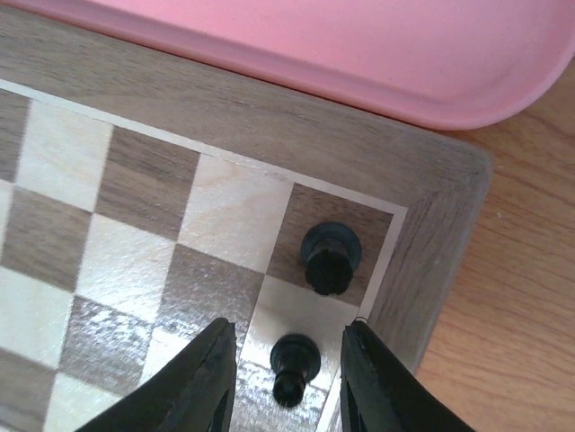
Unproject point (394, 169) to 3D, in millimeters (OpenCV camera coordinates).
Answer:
(31, -13, 102)

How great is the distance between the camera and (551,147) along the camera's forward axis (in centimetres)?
11.7

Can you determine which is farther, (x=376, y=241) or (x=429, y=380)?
(x=429, y=380)

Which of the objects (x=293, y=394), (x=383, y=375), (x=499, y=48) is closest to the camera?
(x=383, y=375)

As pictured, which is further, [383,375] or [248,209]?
[248,209]

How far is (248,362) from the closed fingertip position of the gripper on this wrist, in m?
0.027

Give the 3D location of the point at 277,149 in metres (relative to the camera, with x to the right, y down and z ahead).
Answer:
(-0.003, -0.020, 0.106)

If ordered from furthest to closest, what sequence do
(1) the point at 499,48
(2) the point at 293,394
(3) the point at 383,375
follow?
(1) the point at 499,48
(2) the point at 293,394
(3) the point at 383,375

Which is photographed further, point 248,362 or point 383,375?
point 248,362

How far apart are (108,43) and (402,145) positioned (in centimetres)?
9.6

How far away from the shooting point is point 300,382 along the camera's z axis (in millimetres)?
94

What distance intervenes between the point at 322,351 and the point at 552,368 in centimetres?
8.6

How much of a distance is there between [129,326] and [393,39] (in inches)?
5.17

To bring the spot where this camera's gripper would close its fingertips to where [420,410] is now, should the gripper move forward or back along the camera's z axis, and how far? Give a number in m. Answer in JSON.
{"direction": "back", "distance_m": 0.043}

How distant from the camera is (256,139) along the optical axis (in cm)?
10.6

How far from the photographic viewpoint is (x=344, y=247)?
0.308 feet

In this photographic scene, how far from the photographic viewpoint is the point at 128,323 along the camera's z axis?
4.66 inches

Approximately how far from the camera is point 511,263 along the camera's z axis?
122 mm

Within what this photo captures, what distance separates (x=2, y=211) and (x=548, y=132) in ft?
0.618

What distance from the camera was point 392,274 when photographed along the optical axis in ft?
0.344

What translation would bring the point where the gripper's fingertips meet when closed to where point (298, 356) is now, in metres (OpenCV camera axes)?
(0.002, 0.008, 0.008)

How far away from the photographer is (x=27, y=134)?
117mm

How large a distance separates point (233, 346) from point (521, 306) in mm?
102

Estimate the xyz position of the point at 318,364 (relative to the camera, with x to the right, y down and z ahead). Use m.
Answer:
(0.009, 0.045, 0.107)

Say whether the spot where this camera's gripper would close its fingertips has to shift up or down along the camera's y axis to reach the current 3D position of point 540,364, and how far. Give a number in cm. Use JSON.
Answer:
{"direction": "down", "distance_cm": 2.0}

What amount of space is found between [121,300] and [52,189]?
4.4 centimetres

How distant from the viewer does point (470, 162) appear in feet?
0.324
